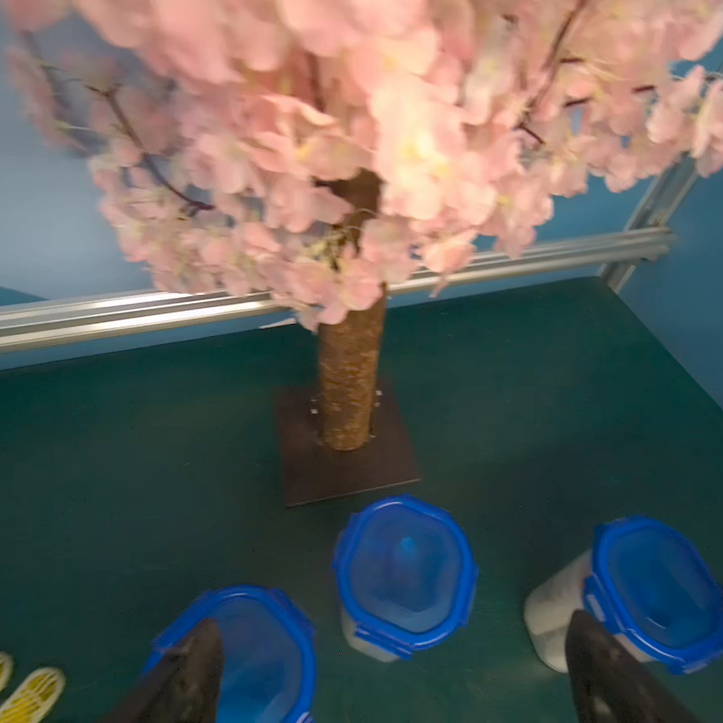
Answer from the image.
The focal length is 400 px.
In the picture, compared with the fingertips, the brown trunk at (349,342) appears higher.
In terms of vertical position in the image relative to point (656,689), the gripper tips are further up.
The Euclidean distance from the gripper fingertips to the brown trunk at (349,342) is 0.240 m.
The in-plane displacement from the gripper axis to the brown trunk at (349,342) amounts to 0.033 m to the left and 0.022 m down.
